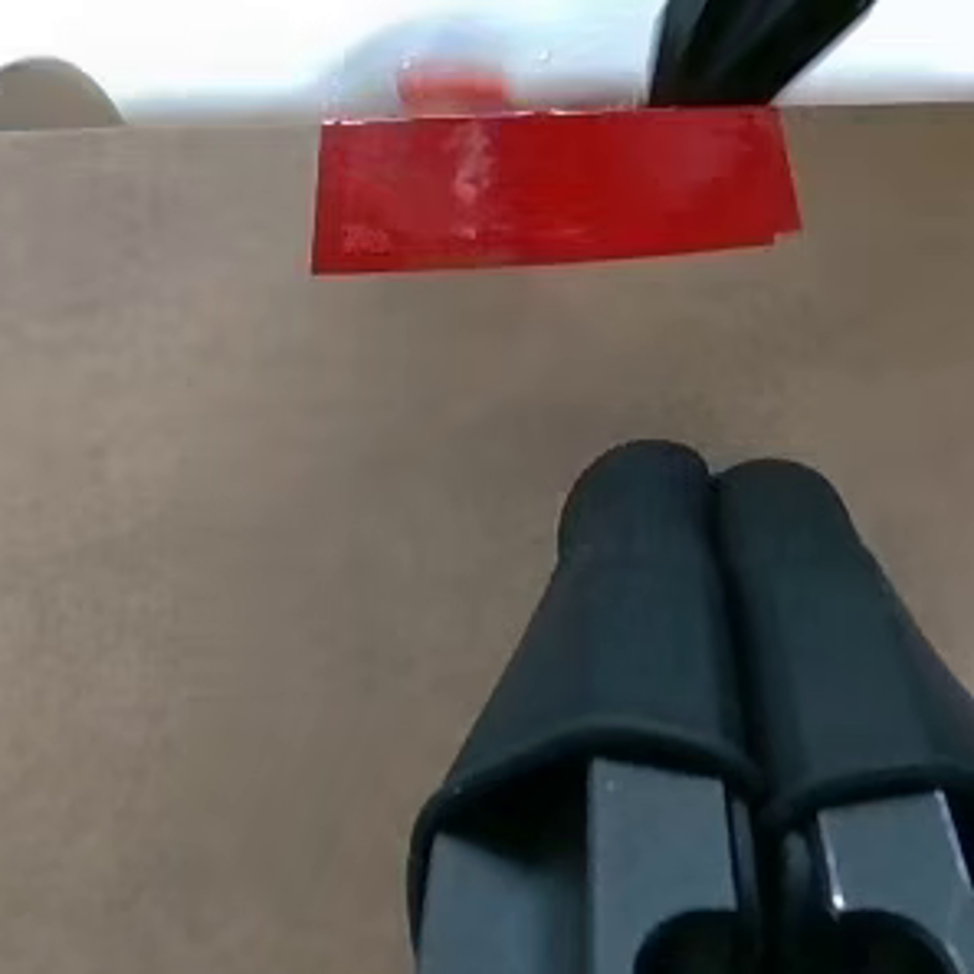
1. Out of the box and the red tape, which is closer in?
the box
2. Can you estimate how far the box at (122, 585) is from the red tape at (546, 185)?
6.1 cm
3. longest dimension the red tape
5.1 cm
